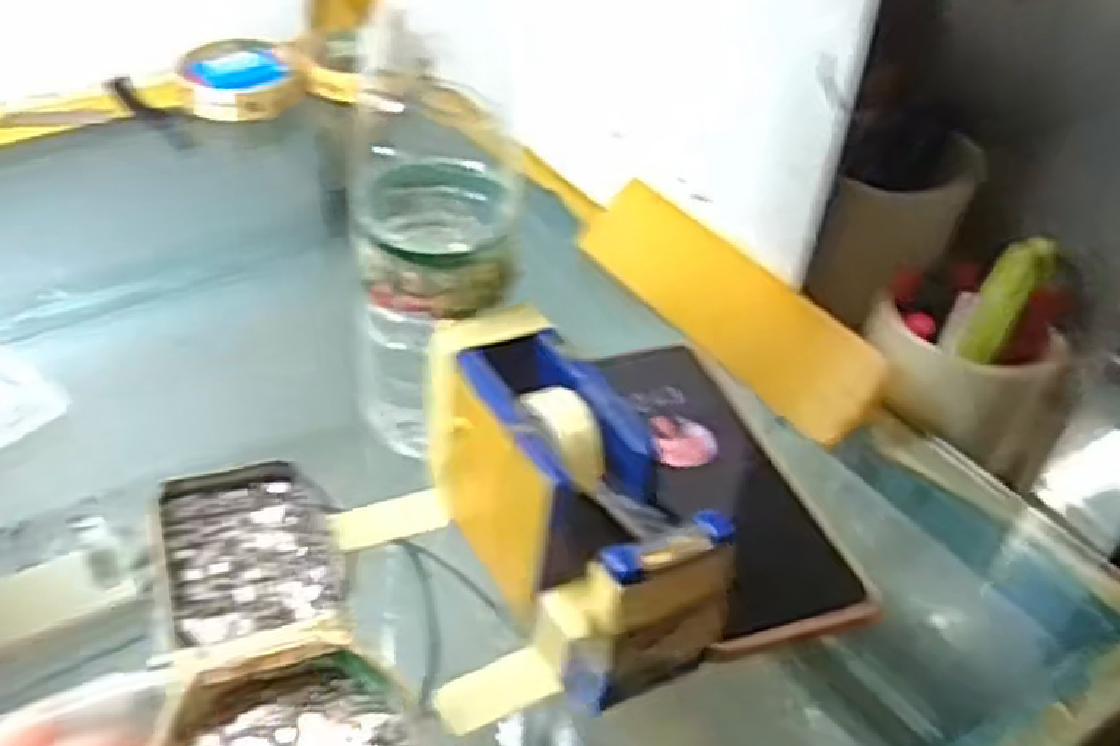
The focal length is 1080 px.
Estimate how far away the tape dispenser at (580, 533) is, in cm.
38.9
